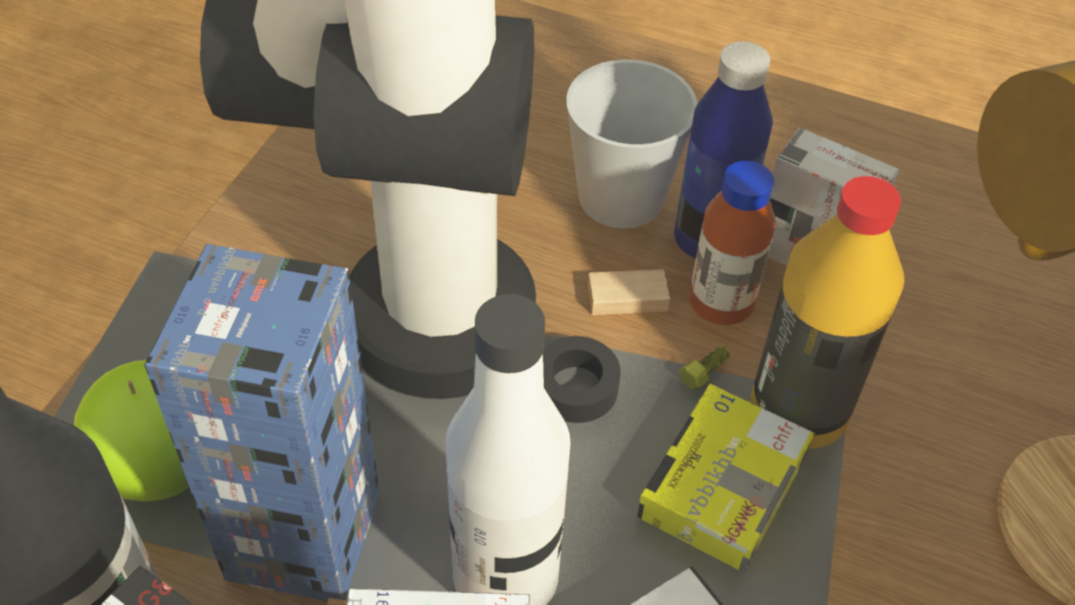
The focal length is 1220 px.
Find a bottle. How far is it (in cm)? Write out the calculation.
Position in the image: (734, 245)
Endpoints: (700, 235), (768, 249)
Size in the image = √((768 - 700)² + (249 - 235)²) = 69 px
Physical size ≈ 4.3 cm
Distance = focal length × physical size / size in the image = 1220 × 4.3 / 69 = 76.0 cm
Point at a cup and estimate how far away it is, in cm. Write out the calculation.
Position in the image: (629, 118)
Endpoints: (602, 224), (640, 61)
Size in the image = √((640 - 602)² + (224 - 61)²) = 167 px
Physical size ≈ 11.5 cm
Distance = focal length × physical size / size in the image = 1220 × 11.5 / 167 = 84.0 cm
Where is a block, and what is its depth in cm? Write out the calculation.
Position in the image: (628, 291)
Endpoints: (589, 294), (668, 290)
Size in the image = √((668 - 589)² + (294 - 290)²) = 79 px
Physical size ≈ 5.3 cm
Distance = focal length × physical size / size in the image = 1220 × 5.3 / 79 = 81.8 cm
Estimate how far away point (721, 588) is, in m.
0.694
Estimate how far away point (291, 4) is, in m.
0.623
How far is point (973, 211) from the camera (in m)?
0.889
